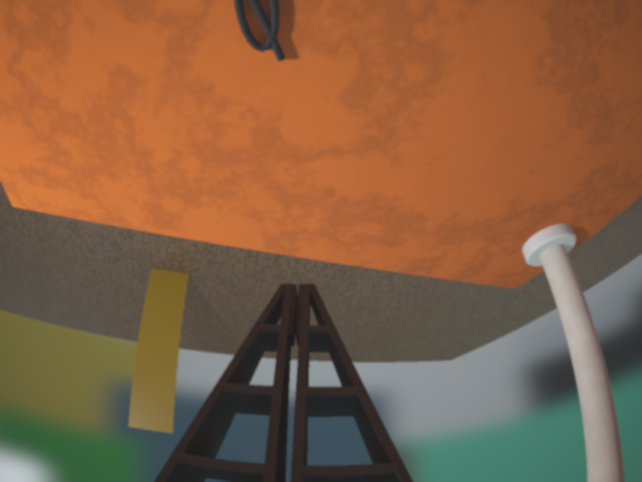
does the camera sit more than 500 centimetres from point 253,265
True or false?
False.

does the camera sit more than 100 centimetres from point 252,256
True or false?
True.

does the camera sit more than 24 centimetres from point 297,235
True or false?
True.

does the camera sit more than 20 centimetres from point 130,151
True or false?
True.

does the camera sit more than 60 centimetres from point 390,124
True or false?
False.

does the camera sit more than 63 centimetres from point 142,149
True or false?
False.

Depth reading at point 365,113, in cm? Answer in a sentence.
It's roughly 25.1 centimetres from the lens.

